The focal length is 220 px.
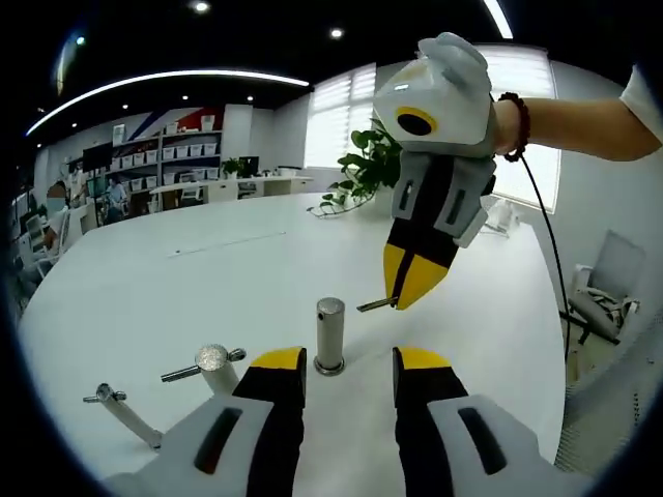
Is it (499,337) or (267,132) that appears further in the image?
(267,132)

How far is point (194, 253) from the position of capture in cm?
35.0

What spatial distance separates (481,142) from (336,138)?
3.804m

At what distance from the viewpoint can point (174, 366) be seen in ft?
0.423

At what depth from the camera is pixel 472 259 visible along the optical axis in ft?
1.439

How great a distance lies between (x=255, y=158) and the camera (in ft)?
10.606

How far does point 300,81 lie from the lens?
10.316 ft

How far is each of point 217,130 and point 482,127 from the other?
5451 mm

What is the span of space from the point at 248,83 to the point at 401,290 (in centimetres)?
557.9

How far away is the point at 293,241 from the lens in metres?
0.446

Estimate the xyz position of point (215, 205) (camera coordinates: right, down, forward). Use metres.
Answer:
(-0.551, -0.200, 0.803)

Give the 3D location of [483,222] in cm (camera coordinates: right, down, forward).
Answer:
(9.3, -2.1, 12.7)

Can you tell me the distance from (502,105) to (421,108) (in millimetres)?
96

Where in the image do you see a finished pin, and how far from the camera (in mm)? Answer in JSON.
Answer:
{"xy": [215, 360], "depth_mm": 86}

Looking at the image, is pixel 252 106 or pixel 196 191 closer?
pixel 196 191

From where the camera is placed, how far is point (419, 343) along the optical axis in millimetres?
199

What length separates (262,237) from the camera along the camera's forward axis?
0.456 m

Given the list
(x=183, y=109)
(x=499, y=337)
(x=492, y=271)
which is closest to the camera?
(x=499, y=337)
